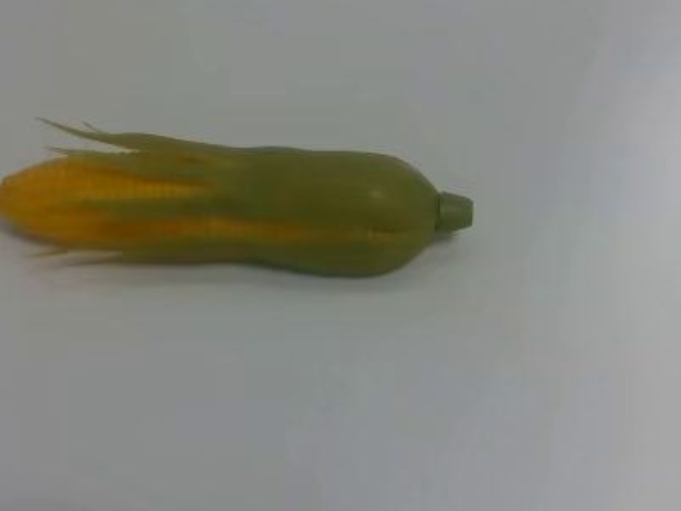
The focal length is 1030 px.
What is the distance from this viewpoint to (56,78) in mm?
514

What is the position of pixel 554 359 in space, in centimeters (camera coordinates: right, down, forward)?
(8.7, 4.2, 41.6)

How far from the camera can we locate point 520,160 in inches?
18.74

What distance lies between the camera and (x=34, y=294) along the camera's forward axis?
444 millimetres

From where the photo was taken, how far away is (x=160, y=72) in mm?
514

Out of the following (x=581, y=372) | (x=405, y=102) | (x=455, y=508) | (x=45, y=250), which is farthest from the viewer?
(x=405, y=102)

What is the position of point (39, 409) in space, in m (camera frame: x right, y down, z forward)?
(-0.116, 0.060, 0.413)

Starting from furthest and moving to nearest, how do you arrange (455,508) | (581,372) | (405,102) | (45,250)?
(405,102)
(45,250)
(581,372)
(455,508)

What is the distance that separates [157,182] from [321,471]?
13.5 centimetres

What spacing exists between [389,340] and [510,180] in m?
0.100

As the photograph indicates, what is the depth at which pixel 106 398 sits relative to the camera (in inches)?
16.33

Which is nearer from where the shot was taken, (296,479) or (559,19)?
(296,479)

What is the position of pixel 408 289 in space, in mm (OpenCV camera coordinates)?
(29, 14, 438)

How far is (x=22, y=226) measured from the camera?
1.463 feet

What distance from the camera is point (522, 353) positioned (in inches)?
16.48

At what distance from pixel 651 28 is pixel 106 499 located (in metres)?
0.346

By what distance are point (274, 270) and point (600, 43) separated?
0.209 meters

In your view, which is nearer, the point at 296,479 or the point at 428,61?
the point at 296,479

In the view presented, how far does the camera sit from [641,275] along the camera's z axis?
0.437 m

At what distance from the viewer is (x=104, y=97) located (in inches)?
19.91

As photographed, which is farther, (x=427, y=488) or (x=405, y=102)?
(x=405, y=102)

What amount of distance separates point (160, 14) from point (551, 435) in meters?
0.295

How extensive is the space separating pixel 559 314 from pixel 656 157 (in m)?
0.101
